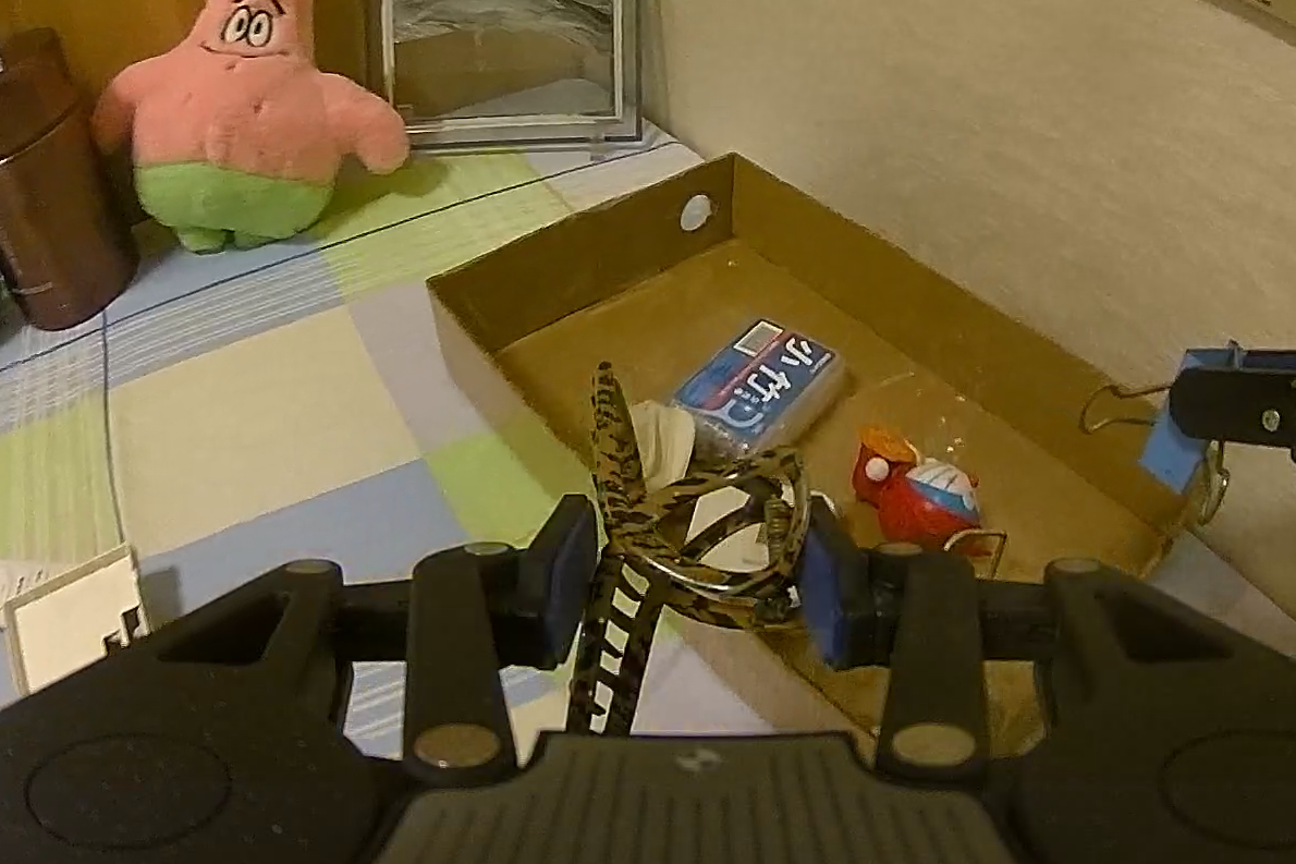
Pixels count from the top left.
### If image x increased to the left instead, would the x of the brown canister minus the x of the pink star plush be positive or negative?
positive

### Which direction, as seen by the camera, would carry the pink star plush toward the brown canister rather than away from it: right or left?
left

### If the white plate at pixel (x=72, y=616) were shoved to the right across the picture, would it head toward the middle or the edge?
the middle

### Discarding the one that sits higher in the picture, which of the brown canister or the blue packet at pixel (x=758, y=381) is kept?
the blue packet

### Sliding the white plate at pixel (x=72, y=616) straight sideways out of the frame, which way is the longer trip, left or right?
right

